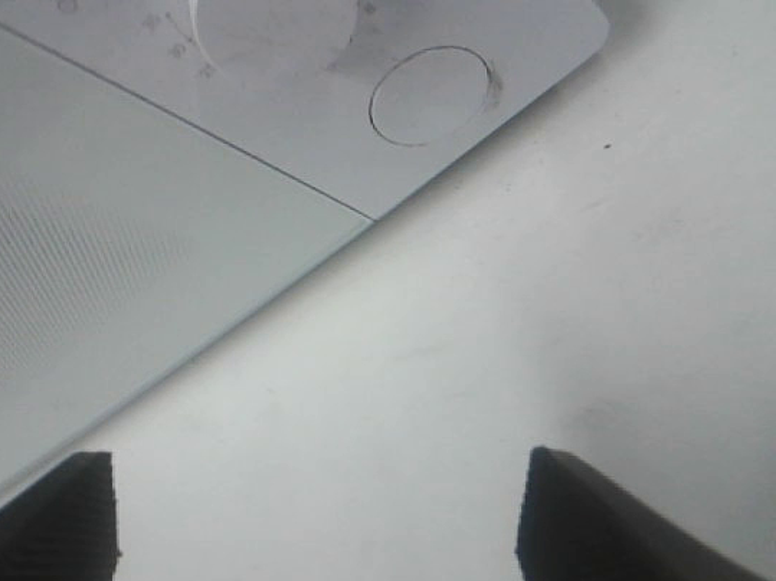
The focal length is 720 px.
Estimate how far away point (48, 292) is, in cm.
26.6
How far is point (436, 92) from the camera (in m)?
0.214
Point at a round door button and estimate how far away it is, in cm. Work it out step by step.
Position in the image: (431, 94)
Endpoints: (373, 119), (486, 72)
Size in the image = sqrt((486 - 373)^2 + (119 - 72)^2) = 122 px
True size ≈ 3.5 cm
Distance = focal length * true size / size in the image = 720 * 3.5 / 122 = 20.7 cm
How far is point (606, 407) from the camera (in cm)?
19.2
